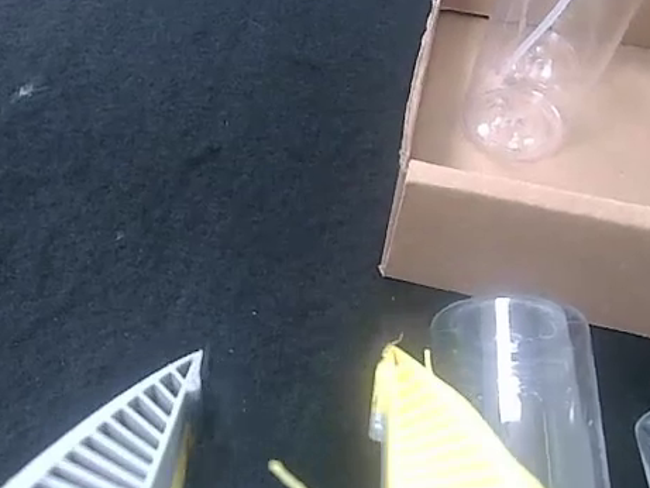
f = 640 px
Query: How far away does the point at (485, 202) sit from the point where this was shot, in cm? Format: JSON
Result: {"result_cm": 17.0}
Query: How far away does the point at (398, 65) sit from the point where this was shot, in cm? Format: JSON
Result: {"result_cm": 27.1}
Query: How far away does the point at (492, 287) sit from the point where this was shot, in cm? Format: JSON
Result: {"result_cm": 20.1}
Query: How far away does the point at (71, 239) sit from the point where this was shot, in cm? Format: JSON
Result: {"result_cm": 21.7}
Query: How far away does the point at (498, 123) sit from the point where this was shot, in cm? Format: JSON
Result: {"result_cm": 25.1}
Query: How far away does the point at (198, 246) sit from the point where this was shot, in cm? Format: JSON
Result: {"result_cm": 21.8}
